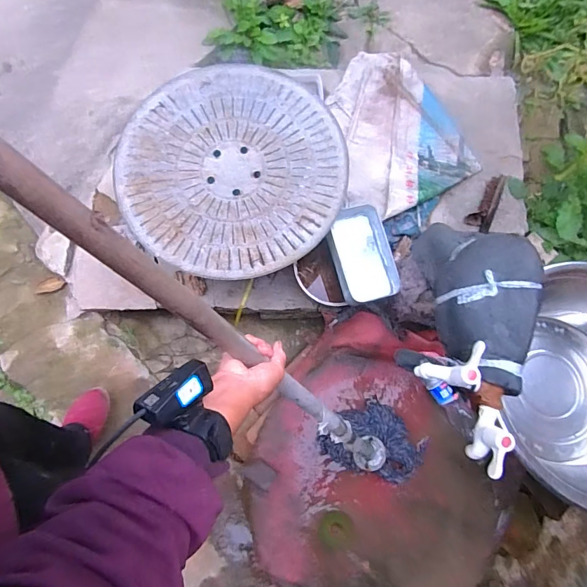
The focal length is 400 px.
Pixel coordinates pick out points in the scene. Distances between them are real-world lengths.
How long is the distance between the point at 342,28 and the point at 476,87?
1.393ft

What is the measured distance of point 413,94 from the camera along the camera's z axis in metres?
1.07

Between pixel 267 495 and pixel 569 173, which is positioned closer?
pixel 267 495

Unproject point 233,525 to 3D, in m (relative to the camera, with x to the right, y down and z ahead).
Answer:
(-0.150, 0.582, 1.000)

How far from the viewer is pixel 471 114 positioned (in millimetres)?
1095

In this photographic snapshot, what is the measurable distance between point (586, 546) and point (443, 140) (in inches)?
45.45

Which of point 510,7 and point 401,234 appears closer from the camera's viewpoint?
point 401,234

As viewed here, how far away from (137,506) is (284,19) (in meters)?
1.27

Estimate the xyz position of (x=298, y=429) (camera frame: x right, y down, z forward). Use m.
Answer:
(0.012, 0.322, 0.949)

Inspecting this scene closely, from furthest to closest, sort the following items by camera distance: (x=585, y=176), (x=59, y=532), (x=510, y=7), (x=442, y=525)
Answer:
(x=510, y=7) → (x=585, y=176) → (x=442, y=525) → (x=59, y=532)

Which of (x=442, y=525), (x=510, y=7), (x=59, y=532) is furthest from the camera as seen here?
(x=510, y=7)

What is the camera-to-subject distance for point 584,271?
871 mm

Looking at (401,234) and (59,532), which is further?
(401,234)

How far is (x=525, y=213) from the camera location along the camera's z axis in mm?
1002

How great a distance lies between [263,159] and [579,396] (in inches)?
35.90

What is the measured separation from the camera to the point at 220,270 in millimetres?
853

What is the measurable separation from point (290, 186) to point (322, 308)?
30.8cm

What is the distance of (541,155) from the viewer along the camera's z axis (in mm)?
1071

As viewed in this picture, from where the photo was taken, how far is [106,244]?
11.75 inches

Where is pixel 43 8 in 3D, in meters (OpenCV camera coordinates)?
(-0.759, -0.865, 1.212)

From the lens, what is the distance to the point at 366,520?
897mm

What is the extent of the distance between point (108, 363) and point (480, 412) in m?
0.94

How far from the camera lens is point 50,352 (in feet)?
3.59
